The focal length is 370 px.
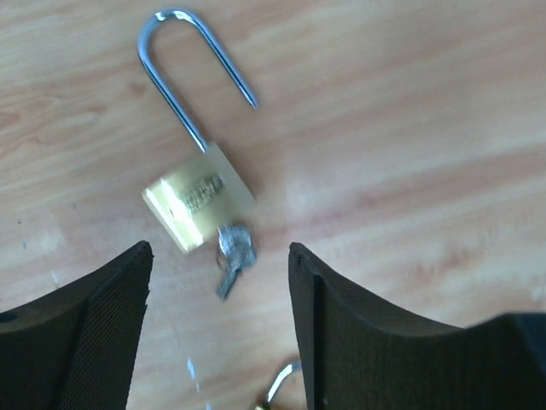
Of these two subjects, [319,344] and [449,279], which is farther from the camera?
[449,279]

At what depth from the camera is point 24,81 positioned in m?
0.214

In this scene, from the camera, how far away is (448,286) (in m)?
0.255

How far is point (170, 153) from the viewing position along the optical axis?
0.747ft

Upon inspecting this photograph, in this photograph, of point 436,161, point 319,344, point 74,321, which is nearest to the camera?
point 74,321

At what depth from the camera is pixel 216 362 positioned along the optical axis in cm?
25.3

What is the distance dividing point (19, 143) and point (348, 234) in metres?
0.221

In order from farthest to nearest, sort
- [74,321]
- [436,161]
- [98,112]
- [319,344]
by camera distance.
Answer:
[436,161] > [98,112] > [319,344] > [74,321]

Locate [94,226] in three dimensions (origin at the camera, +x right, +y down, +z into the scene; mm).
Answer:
(-118, 14, 231)

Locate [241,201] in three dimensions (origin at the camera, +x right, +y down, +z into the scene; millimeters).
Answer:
(-19, -2, 224)

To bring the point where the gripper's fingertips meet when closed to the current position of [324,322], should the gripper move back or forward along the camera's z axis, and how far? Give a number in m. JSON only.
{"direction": "back", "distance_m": 0.058}

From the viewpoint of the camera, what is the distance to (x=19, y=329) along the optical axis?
0.190 ft

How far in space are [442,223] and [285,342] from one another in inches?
5.11

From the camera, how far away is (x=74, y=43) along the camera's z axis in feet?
0.697

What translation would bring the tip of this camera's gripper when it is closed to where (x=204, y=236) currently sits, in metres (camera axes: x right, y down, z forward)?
(-0.021, 0.000, 0.073)

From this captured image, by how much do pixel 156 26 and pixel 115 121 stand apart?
63 mm

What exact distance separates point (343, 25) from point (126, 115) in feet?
0.470

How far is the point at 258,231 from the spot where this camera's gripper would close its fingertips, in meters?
0.093

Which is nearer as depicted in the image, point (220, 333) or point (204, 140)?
point (204, 140)

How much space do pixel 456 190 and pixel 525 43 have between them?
9.5 cm

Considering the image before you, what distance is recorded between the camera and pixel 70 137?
221 millimetres

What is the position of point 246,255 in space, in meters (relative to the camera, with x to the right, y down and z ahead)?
(-0.018, 0.032, 0.233)

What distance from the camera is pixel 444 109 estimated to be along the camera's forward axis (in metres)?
0.236

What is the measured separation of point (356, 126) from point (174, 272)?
0.492 feet

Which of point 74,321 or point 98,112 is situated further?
point 98,112

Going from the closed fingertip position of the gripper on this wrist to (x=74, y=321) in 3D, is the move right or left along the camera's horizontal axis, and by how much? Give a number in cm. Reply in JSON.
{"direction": "left", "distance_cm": 2.0}

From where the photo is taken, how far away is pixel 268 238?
9.50 inches
